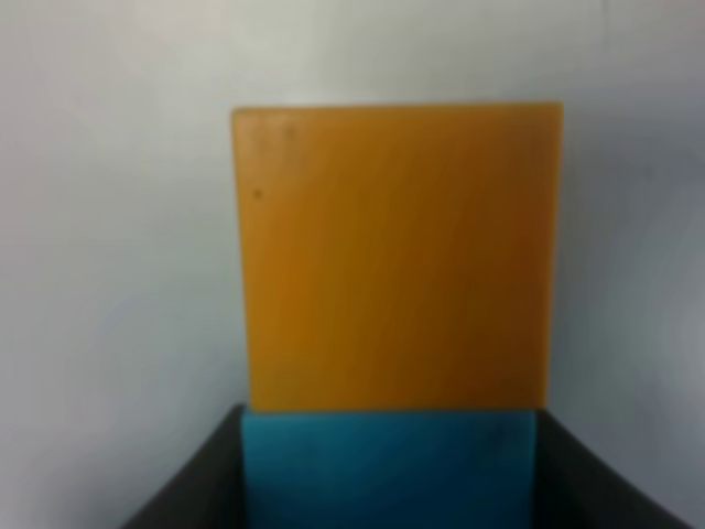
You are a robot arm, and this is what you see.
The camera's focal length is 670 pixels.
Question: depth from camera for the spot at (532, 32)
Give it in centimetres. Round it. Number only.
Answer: 12

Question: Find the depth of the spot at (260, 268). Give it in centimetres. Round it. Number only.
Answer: 10

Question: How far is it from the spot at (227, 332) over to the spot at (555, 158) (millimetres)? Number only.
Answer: 70

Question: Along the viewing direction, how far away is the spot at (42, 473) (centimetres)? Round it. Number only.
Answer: 14

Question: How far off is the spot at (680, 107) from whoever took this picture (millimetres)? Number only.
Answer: 124

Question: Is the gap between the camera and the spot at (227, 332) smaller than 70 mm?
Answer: nope

